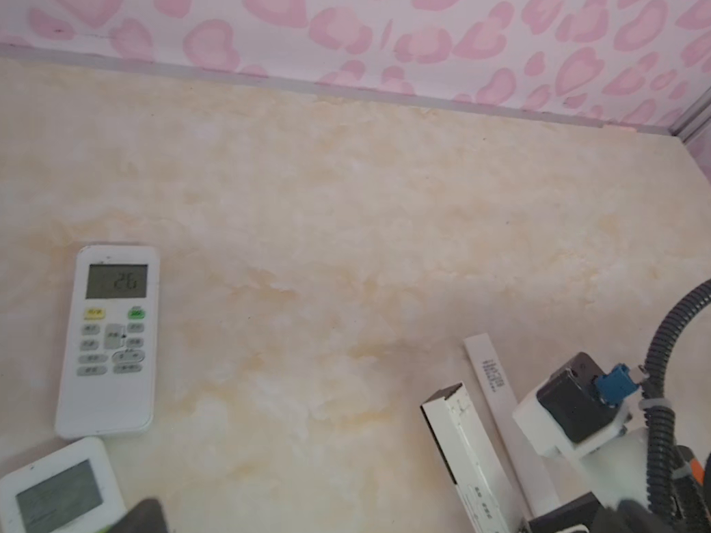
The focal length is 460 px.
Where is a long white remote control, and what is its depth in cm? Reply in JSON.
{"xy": [107, 379], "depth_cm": 29.9}
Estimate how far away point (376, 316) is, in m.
0.412
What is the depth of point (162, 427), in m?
0.311
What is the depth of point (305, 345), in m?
0.376
